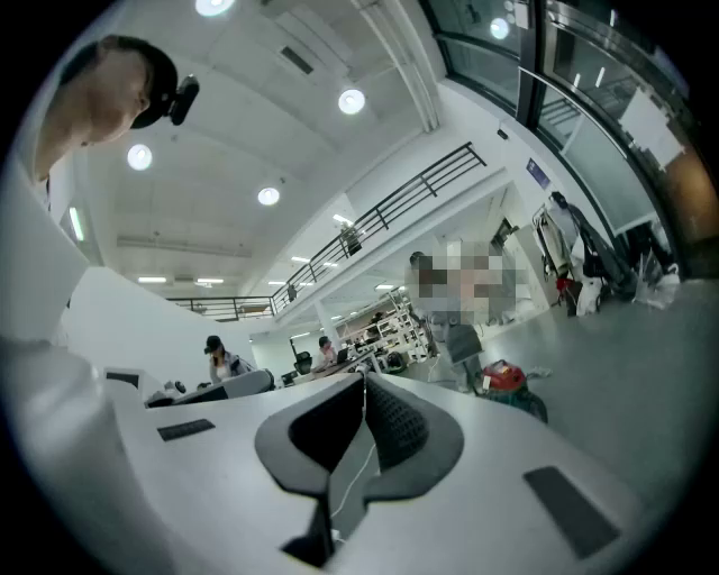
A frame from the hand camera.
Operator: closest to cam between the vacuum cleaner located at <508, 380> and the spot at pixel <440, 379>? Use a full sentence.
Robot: Out of the vacuum cleaner located at <508, 380> and the spot at pixel <440, 379>, closest to the camera is the vacuum cleaner located at <508, 380>.
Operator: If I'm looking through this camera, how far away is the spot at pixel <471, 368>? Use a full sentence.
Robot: Relative to the camera, the spot at pixel <471, 368> sits at a depth of 57.3 inches.
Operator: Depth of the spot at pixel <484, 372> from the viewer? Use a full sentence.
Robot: Relative to the camera, the spot at pixel <484, 372> sits at a depth of 43.1 inches.
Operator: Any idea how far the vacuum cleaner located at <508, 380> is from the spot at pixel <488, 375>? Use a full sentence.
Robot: The 3D distance between the vacuum cleaner located at <508, 380> and the spot at pixel <488, 375> comes to 6.0 inches.
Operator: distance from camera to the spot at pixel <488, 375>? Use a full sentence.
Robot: From the lens, the spot at pixel <488, 375> is about 39.5 inches away.
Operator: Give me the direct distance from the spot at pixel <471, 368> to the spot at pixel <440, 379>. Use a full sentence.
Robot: A string stretched from the spot at pixel <471, 368> to the spot at pixel <440, 379> would measure 34.8 inches.
